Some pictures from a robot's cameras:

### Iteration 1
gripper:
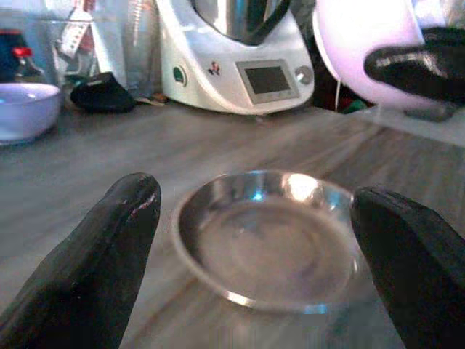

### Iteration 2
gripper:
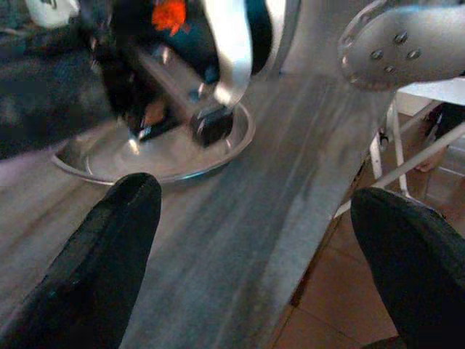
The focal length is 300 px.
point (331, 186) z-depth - 229 mm
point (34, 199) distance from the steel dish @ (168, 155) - 99 mm
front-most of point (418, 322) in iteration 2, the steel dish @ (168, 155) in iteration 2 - point (418, 322) in iteration 2
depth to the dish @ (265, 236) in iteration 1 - 246 mm
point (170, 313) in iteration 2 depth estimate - 149 mm
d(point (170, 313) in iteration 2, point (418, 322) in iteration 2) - 117 mm
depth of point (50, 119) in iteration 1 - 410 mm
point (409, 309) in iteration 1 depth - 71 mm
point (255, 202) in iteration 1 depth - 269 mm
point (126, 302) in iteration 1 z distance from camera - 73 mm
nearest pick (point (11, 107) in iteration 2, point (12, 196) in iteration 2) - point (11, 107) in iteration 2
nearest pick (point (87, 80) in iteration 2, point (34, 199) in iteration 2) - point (87, 80) in iteration 2
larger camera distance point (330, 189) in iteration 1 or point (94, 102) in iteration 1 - point (94, 102) in iteration 1
